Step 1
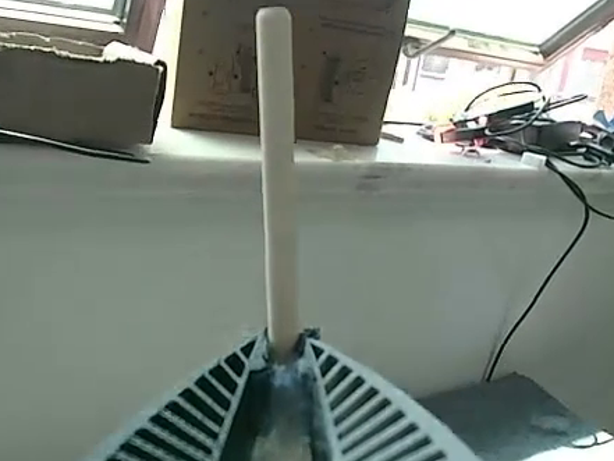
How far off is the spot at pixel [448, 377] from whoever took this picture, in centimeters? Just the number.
67.8
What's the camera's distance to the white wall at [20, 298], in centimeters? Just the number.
39.3
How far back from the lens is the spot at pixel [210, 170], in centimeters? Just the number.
41.0
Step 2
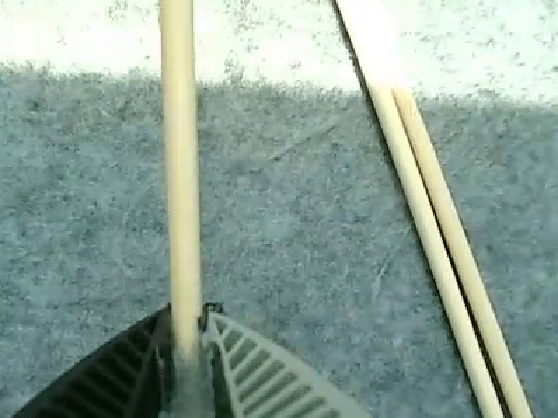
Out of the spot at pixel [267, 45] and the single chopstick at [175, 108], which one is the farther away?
spot at pixel [267, 45]
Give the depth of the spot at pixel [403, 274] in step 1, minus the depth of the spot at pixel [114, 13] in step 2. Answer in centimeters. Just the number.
39.3
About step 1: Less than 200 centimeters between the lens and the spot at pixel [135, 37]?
Yes
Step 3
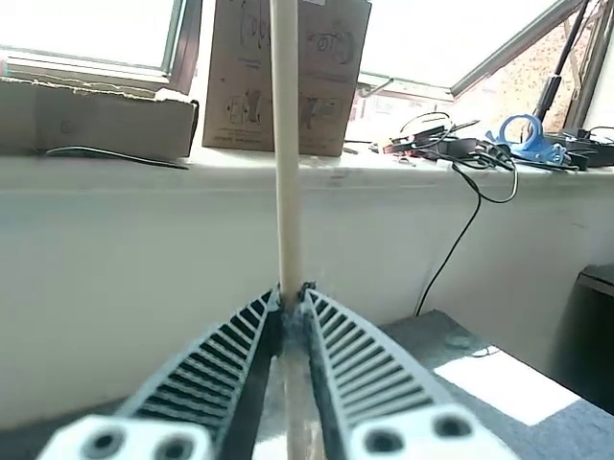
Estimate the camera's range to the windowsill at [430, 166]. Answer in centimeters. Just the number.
61.0
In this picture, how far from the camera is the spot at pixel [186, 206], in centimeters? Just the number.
42.9
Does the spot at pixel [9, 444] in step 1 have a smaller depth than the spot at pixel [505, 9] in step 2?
No
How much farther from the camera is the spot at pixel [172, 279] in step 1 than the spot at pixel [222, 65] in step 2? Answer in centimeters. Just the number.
26.5
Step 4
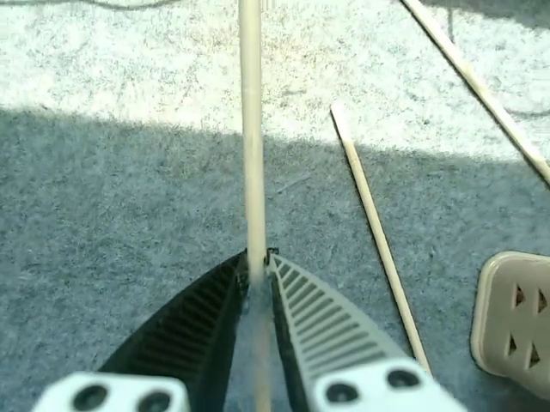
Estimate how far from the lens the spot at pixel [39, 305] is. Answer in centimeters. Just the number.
21.8
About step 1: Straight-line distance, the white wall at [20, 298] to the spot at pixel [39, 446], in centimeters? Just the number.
12.4
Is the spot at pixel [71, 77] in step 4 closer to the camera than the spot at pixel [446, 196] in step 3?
Yes
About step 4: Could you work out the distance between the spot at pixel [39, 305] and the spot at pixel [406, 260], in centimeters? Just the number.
21.1
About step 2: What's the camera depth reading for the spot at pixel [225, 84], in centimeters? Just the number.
18.2
